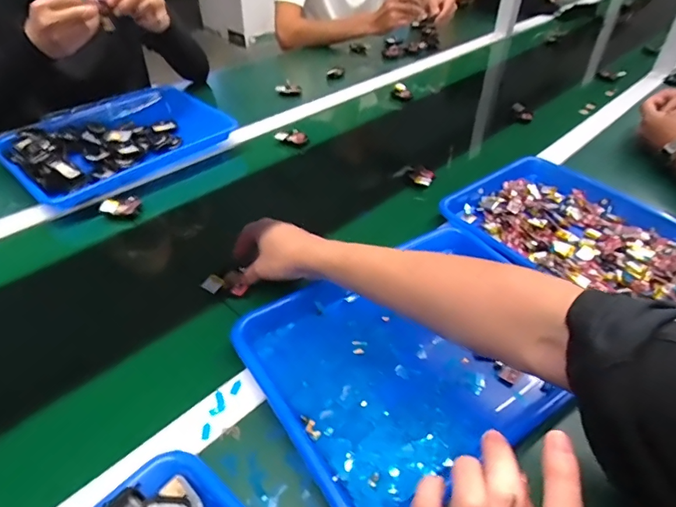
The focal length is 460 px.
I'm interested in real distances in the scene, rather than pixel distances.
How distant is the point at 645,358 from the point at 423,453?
197 millimetres

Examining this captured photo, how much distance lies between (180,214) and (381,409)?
684mm

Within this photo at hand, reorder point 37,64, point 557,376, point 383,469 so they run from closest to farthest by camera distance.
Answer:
point 557,376 < point 383,469 < point 37,64

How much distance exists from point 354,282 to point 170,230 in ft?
2.048

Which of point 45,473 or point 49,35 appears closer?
point 45,473

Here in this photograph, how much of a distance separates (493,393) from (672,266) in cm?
30.2

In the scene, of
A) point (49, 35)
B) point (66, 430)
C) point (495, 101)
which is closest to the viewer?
point (66, 430)

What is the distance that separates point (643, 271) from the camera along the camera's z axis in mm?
552

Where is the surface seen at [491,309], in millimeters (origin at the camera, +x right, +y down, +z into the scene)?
(123, 44, 368)

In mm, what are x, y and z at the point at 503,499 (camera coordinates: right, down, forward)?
(82, 121, 228)

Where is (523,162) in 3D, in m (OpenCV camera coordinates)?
(0.296, -0.146, 0.738)

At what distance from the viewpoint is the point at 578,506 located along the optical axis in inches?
8.68

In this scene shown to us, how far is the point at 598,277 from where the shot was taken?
55.1 cm

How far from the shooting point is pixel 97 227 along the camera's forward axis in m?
0.631

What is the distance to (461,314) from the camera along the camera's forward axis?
386mm

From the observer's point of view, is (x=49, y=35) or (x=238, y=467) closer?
(x=238, y=467)

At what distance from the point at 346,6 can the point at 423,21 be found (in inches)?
9.87

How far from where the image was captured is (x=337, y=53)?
1.188m

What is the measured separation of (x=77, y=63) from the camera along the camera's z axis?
881mm

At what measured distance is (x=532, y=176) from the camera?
74.4 cm

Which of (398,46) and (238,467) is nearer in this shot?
(238,467)

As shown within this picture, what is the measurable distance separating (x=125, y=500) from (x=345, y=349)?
0.231 metres

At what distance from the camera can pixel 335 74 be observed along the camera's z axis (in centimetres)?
103.7
